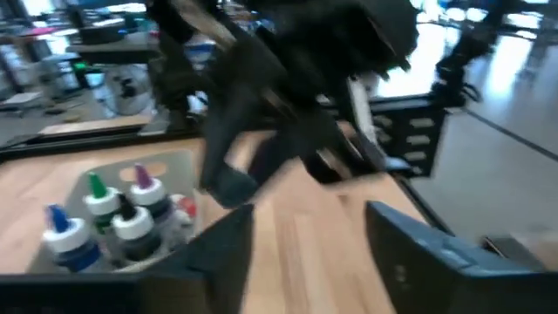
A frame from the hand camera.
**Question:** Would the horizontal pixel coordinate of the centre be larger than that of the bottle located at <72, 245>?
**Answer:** Yes

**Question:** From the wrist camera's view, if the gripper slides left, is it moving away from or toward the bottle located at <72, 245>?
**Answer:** Toward

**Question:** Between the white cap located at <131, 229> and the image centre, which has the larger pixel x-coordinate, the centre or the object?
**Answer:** The centre

